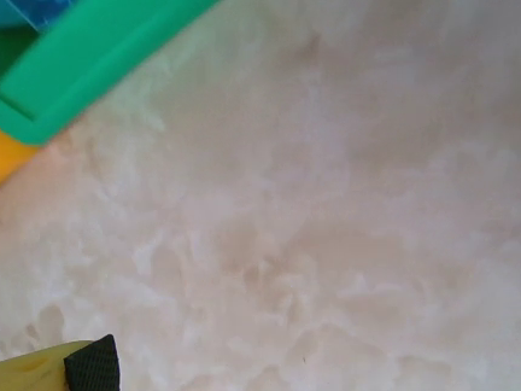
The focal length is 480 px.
finger-to-green container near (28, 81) gap (cm)	17.2
